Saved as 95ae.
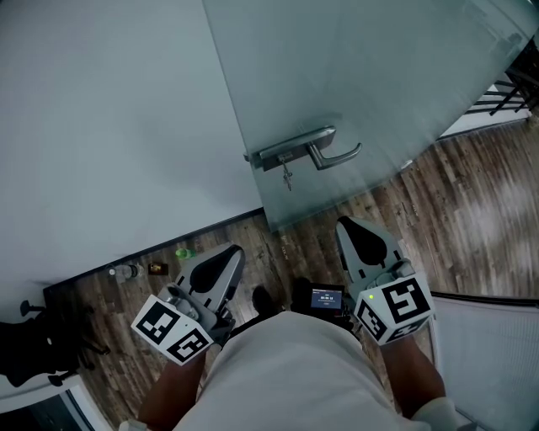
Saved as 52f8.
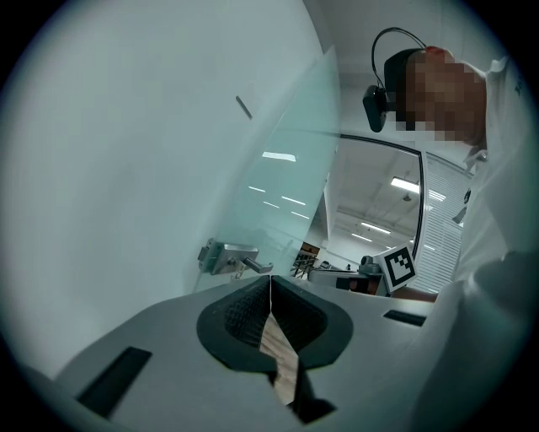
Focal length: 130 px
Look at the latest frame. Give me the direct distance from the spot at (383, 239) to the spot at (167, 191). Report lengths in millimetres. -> About 6786 millimeters apart.
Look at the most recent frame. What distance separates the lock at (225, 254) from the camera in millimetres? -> It's 248 millimeters away.
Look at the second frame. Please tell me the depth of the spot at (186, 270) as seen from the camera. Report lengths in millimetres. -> The spot at (186, 270) sits about 332 millimeters away.
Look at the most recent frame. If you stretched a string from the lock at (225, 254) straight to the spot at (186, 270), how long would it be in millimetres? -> Somewhere around 202 millimeters.
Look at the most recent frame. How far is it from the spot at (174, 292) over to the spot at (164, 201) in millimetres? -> roughly 286 millimeters
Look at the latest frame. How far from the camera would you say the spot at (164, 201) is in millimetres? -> 239 millimeters.
